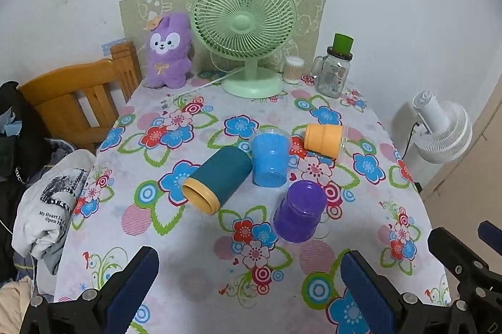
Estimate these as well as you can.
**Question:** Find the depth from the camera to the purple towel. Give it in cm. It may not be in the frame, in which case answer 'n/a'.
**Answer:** n/a

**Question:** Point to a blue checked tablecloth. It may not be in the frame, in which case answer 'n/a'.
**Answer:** n/a

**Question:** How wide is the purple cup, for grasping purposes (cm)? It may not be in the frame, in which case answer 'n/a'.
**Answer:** 5.7 centimeters

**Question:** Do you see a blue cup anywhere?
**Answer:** Yes

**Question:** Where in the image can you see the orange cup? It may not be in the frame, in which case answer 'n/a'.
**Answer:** x=324, y=141

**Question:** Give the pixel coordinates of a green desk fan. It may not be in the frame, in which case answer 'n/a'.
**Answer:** x=246, y=33

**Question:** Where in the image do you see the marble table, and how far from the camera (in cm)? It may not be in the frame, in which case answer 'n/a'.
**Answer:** n/a

